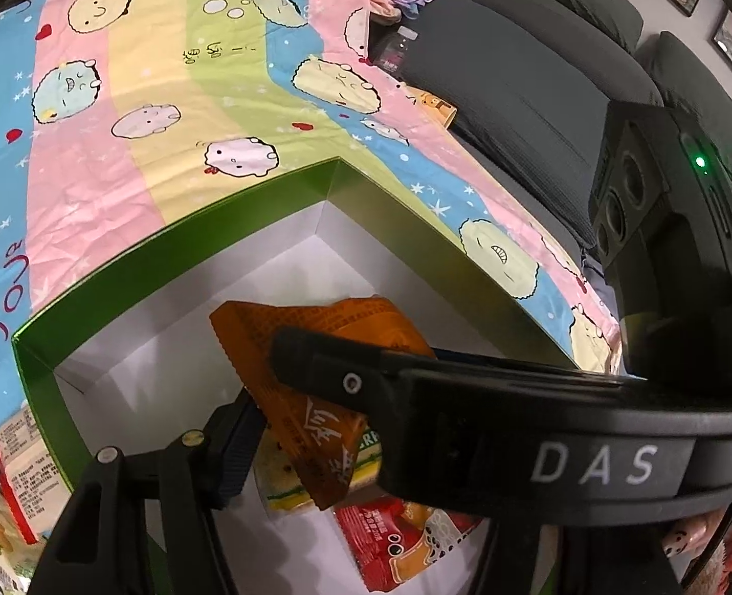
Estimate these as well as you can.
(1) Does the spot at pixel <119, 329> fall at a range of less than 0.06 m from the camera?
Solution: No
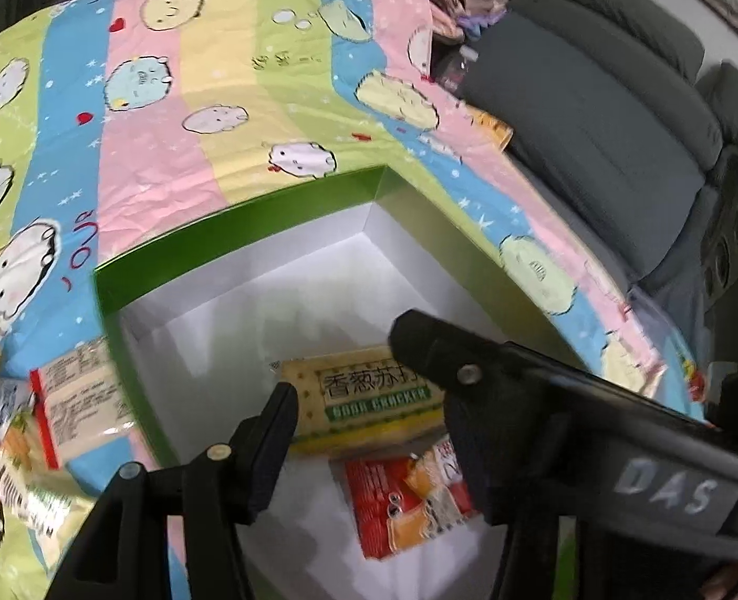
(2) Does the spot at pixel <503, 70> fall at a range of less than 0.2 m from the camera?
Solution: No
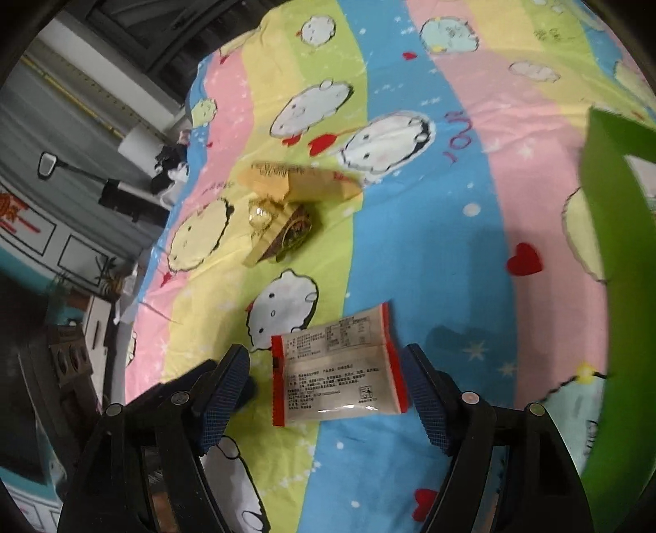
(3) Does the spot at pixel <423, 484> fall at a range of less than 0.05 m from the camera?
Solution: No
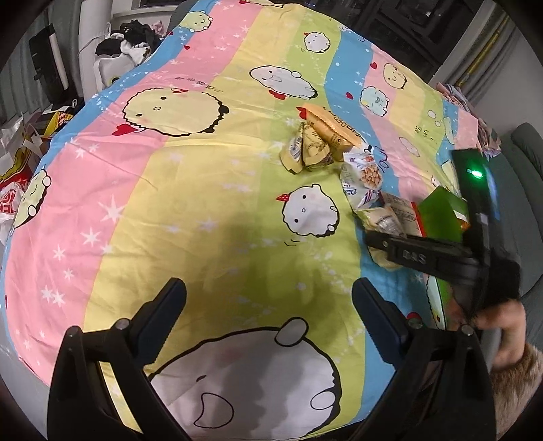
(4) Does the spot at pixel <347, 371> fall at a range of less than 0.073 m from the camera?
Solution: No
